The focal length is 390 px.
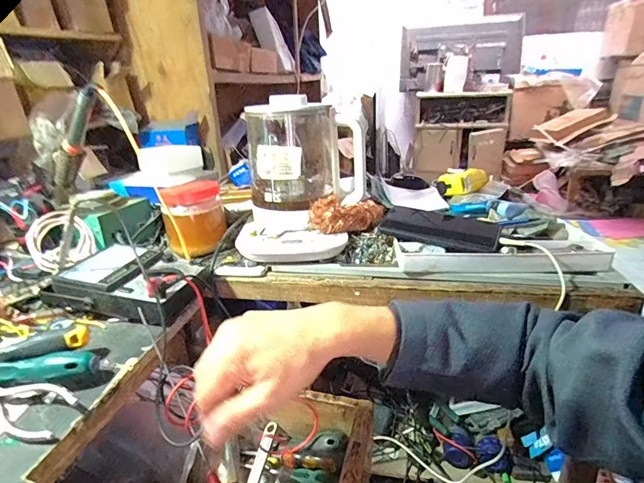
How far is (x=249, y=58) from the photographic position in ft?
4.297

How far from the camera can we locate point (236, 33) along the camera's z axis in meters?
1.125

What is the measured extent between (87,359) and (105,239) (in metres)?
0.299

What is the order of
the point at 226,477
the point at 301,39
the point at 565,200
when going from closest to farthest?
1. the point at 226,477
2. the point at 301,39
3. the point at 565,200

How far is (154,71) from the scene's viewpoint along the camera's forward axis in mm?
1041

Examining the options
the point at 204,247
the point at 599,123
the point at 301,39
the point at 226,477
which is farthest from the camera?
the point at 599,123

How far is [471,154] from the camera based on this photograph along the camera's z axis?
269.1 cm

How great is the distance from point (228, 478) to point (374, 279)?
0.296 m

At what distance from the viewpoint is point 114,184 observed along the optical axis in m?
0.754

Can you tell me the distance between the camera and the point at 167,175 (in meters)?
0.791

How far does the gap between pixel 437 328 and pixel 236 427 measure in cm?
19.7

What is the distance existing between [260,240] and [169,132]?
0.591 meters

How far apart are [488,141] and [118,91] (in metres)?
2.323

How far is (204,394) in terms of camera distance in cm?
32.7

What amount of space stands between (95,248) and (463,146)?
2.537m

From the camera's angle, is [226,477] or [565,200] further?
[565,200]

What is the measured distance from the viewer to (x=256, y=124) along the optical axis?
61.0 cm

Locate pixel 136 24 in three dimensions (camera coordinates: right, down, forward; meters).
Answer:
(-0.474, -0.553, 0.994)

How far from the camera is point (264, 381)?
1.048ft

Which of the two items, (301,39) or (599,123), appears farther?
(599,123)

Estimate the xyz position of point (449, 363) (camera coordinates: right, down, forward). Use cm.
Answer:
(11.8, 11.2, 35.9)

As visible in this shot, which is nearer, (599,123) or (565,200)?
(565,200)

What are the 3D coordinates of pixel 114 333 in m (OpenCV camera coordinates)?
(-0.250, 0.112, 0.471)
